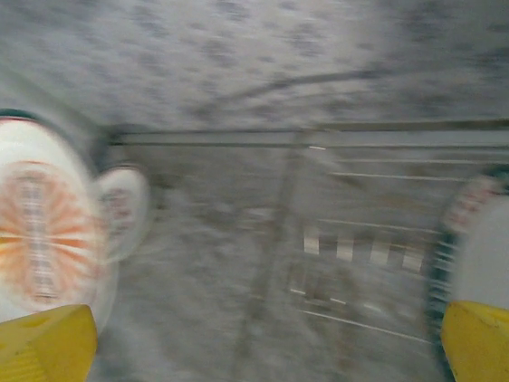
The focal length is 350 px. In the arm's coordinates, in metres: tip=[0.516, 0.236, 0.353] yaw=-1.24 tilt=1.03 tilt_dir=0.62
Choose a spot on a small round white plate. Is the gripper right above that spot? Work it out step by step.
Small round white plate: pixel (494, 247)
Going straight down, the gripper lands at: (415, 367)
Offset right in the image ≈ 0.088 m
Offset up in the image ≈ 0.080 m
Image right, in the arm's axes = (cos(yaw), sin(yaw)) = (cos(-1.24), sin(-1.24)) = (0.325, -0.946)
Image up, in the arm's axes = (-sin(yaw), cos(yaw)) = (0.946, 0.325)
Move = offset right * image right + offset up * image up = 0.088 * (0.325, -0.946) + 0.080 * (0.946, 0.325) = (0.104, -0.057) m
Target = tip + move = (0.516, 0.236) + (0.104, -0.057) = (0.620, 0.179) m
Length of the move = sqrt(0.104^2 + (-0.057)^2) = 0.119 m
Lined up (within 0.02 m)? 0.119 >= 0.02, so no
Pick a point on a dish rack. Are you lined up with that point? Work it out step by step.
Dish rack: pixel (341, 202)
Going straight down, the gripper lands at: (415, 367)
Offset right in the image ≈ -0.049 m
Offset up in the image ≈ 0.193 m
Image right, in the arm's axes = (cos(yaw), sin(yaw)) = (cos(-1.24), sin(-1.24)) = (0.325, -0.946)
Image up, in the arm's axes = (-sin(yaw), cos(yaw)) = (0.946, 0.325)
Move = offset right * image right + offset up * image up = -0.049 * (0.325, -0.946) + 0.193 * (0.946, 0.325) = (0.167, 0.109) m
Target = tip + move = (0.516, 0.236) + (0.167, 0.109) = (0.683, 0.345) m
Length of the move = sqrt(0.167^2 + 0.109^2) = 0.199 m
Lined up (within 0.02 m)? 0.199 >= 0.02, so no
